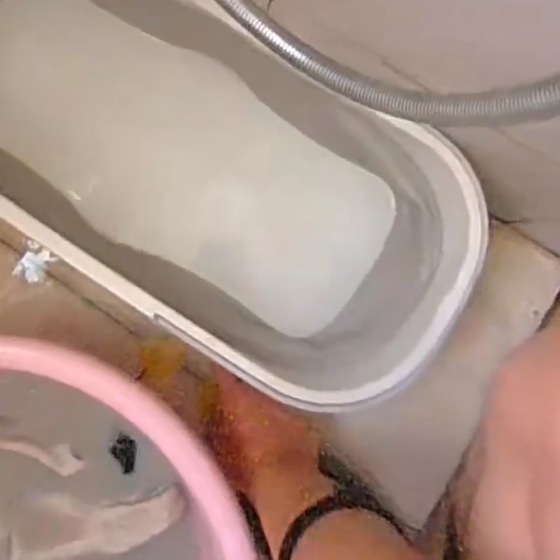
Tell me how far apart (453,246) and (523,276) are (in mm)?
195

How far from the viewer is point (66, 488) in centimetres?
59.4

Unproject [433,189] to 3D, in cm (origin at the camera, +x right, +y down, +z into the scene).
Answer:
(12.9, -8.4, 55.7)

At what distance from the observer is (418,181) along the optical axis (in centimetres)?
56.5

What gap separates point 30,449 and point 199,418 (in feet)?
0.52

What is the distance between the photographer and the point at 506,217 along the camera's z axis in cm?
70.9

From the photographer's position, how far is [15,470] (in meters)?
0.58

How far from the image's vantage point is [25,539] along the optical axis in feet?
1.93

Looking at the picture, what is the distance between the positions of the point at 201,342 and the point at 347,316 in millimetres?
160

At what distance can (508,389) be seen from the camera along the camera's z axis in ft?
1.15

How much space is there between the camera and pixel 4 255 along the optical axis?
633 mm

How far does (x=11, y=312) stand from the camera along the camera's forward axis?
2.098 ft

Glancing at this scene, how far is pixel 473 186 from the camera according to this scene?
0.52 metres

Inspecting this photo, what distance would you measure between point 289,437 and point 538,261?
0.33 metres

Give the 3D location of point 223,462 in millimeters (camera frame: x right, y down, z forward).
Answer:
(-55, 153, 590)

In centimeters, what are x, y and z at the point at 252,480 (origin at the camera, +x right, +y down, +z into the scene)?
(-2.9, 16.2, 57.5)
